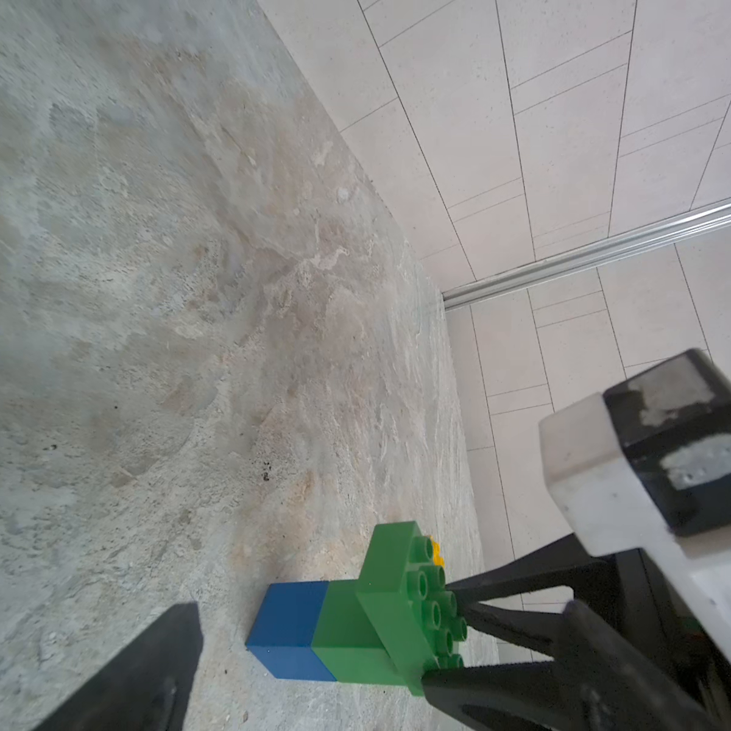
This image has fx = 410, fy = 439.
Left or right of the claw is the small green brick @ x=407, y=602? right
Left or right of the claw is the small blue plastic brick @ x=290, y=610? left
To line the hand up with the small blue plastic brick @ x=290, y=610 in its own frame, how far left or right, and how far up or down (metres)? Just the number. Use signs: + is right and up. -0.042, -0.094
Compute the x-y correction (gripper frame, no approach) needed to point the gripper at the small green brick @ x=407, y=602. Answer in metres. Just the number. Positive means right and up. 0.011, -0.042
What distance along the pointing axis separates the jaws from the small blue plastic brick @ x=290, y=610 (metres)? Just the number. 0.069
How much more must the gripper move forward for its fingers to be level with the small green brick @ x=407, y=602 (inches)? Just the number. 1.3
